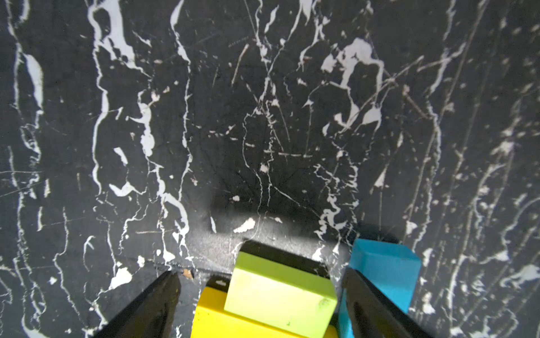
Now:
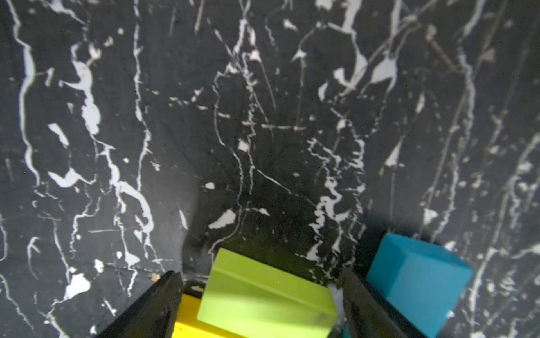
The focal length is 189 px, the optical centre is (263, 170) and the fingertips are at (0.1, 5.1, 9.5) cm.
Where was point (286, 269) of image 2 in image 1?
[295, 266]
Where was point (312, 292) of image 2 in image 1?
[318, 285]
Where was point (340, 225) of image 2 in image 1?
[339, 232]
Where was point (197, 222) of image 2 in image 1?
[224, 227]
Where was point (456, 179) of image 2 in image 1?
[430, 198]
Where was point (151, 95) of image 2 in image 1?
[195, 129]
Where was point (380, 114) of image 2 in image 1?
[370, 147]
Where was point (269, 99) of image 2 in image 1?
[285, 134]
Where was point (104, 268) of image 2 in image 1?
[145, 263]
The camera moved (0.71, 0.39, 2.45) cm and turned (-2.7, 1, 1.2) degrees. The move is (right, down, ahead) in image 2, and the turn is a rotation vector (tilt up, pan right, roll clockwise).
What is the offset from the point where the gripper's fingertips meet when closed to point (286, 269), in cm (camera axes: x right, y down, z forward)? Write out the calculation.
In image 1: (295, 266)
Lens distortion: small, but non-square pixels can throw off triangulation
Depth ≈ 9.7 cm
Right of the camera ≈ 1.2 cm
Down from the camera ≈ 4.7 cm
From the fingertips = (right, down, depth) - fingertips = (1.2, 4.7, 9.7) - (0.1, 5.1, 9.5) = (1.1, -0.4, 0.2) cm
Is that point where the fingertips would close? yes
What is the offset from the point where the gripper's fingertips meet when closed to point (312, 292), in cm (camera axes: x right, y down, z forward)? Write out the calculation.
In image 1: (318, 285)
Lens distortion: small
Corrected for the turn = (318, 285) rotated by (2.7, -1, -1.2) degrees = (315, 272)
Shift in y = 272 - 292 = -20 px
Pixels from centre = 272 - 170 = 102 px
Depth = (focal length · move down - pixels from centre · move ahead) / shift = (189 · 0.39 - 102 · 2.45) / (-20) = (73.71 - 249.9) / (-20) = -176.19 / (-20) = 8.8 cm
Right of the camera ≈ 2.3 cm
Down from the camera ≈ 5.3 cm
From the fingertips = (right, down, depth) - fingertips = (2.3, 5.3, 8.8) - (0.1, 5.1, 9.5) = (2.2, 0.2, -0.7) cm
Is that point where the fingertips would close? maybe
